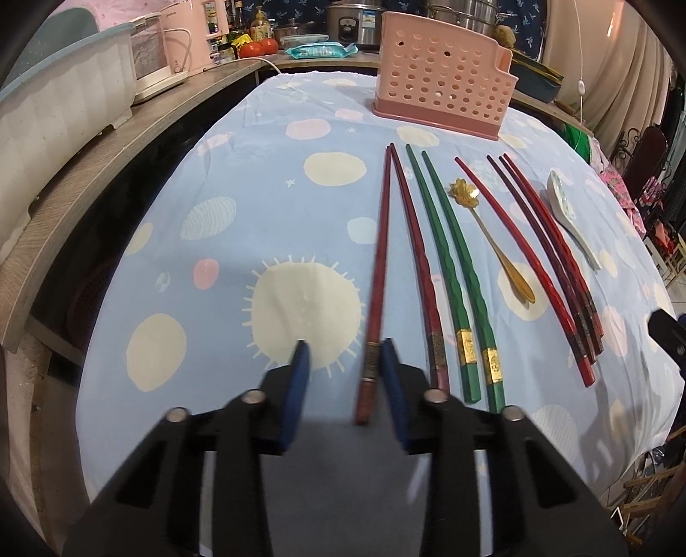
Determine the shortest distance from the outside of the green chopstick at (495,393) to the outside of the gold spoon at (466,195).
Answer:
1.5 centimeters
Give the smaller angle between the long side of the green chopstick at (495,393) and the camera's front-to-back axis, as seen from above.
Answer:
9°
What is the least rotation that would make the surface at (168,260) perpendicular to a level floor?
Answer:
90°
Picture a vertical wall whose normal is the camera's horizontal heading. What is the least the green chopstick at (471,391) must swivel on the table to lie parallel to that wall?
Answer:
85°
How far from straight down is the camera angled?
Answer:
33°
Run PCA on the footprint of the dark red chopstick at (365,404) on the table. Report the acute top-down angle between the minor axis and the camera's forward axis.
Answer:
82°
